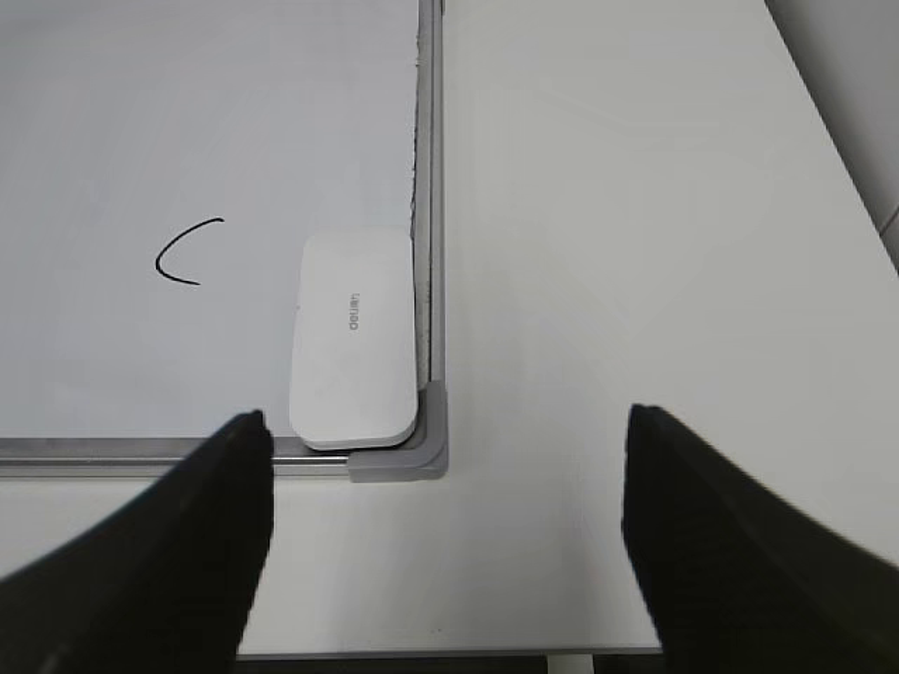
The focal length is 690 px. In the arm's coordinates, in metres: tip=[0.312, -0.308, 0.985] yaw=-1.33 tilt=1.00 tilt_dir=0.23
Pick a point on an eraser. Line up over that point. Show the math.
Eraser: at (354, 339)
Going straight down, the gripper lands at: (431, 630)
Gap right in the image ≈ -0.040 m
Gap up in the image ≈ 0.139 m
Image right, in the arm's axes = (cos(yaw), sin(yaw)) = (cos(-1.33), sin(-1.33)) = (0.238, -0.971)
Image up, in the arm's axes = (-sin(yaw), cos(yaw)) = (0.971, 0.238)
Move = gap right * image right + gap up * image up = -0.040 * (0.238, -0.971) + 0.139 * (0.971, 0.238) = (0.125, 0.072) m
Goal = tip + move = (0.312, -0.308) + (0.125, 0.072) = (0.437, -0.236) m
Distance to move = sqrt(0.125^2 + 0.072^2) = 0.144 m
Lined up already (within 0.02 m)? 0.144 >= 0.02, so no
